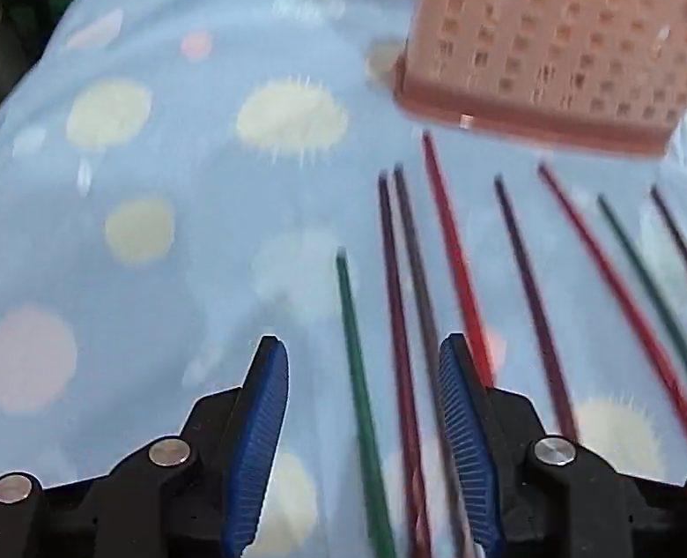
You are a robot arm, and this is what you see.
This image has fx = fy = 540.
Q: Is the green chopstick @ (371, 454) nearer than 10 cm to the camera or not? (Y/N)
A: N
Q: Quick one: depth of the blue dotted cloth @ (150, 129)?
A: 27.6 cm
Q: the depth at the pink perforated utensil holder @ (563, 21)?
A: 23.1 cm
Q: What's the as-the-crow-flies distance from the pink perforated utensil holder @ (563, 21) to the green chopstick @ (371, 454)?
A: 21.9 cm
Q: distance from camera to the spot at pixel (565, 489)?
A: 6.9 cm
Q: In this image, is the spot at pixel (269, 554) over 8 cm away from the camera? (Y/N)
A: Y
